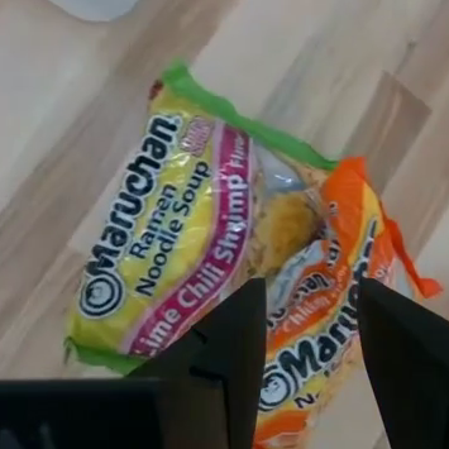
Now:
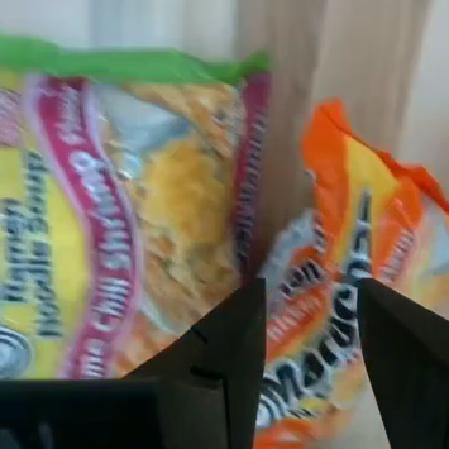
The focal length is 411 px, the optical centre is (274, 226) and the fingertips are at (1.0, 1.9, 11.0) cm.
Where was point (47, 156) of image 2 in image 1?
[213, 168]
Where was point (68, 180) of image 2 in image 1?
[220, 189]
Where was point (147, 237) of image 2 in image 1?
[251, 246]
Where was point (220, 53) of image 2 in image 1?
[332, 155]
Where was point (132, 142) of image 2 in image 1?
[269, 182]
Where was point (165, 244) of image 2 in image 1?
[258, 257]
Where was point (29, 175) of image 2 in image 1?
[193, 175]
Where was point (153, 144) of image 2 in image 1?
[281, 189]
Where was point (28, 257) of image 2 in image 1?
[163, 228]
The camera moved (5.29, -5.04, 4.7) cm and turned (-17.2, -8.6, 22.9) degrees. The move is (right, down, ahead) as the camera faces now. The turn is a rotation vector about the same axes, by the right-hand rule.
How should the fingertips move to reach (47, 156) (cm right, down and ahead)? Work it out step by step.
Same point in image 1: (213, 168)
Lens distortion: small
Corrected for the turn = (213, 168) rotated by (17.2, 8.6, -22.9) degrees = (227, 57)
Disparity in x = 227 - 47 = 180 px
Pixels from centre = 227 - 274 = -47 px
Depth = (focal length × move right - pixels from centre × move ahead) / disparity = (411 × 5.29 - (-47) × 4.7) / 180 = (2174.19 - (-220.9)) / 180 = 2395.09 / 180 = 13.3 cm
Right of the camera = (x - centre x) × depth / focal length = (47 - 274) × 13.3 / 411 = -7.3 cm
Down from the camera = (y - centre y) × depth / focal length = (156 - 226) × 13.3 / 411 = -2.3 cm
Offset = (right, down, depth) - fingertips = (-7.3, -2.3, 13.3) - (1.0, 1.9, 11.0) = (-8.3, -4.2, 2.3) cm
Between the fingers? no
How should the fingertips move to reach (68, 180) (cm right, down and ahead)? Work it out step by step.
Same point in image 1: (220, 189)
Lens distortion: small
Corrected for the turn = (220, 189) rotated by (17.2, 8.6, -22.9) degrees = (243, 75)
Disparity in x = 243 - 68 = 175 px
Pixels from centre = 243 - 274 = -31 px
Depth = (focal length × move right - pixels from centre × move ahead) / disparity = (411 × 5.29 - (-31) × 4.7) / 175 = (2174.19 - (-145.7)) / 175 = 2319.89 / 175 = 13.3 cm
Right of the camera = (x - centre x) × depth / focal length = (68 - 274) × 13.3 / 411 = -6.7 cm
Down from the camera = (y - centre y) × depth / focal length = (180 - 226) × 13.3 / 411 = -1.5 cm
Offset = (right, down, depth) - fingertips = (-6.7, -1.5, 13.3) - (1.0, 1.9, 11.0) = (-7.7, -3.4, 2.3) cm
Between the fingers? no
